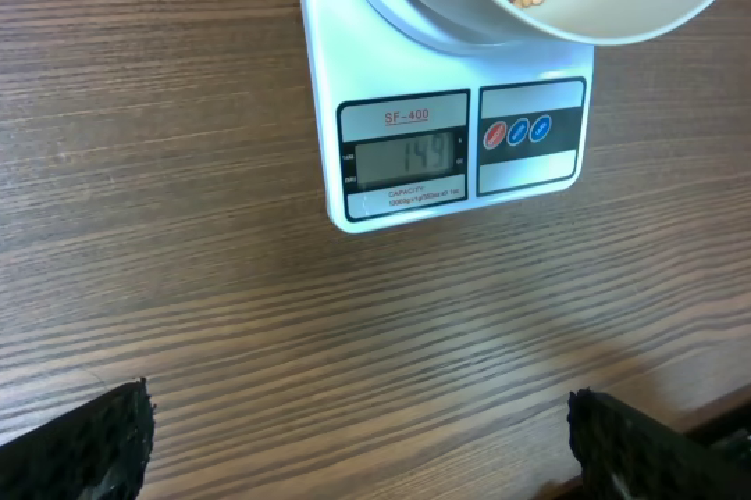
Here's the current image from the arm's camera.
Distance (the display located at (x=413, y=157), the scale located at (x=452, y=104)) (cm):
3.1
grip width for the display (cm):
1.8
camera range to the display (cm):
21.6
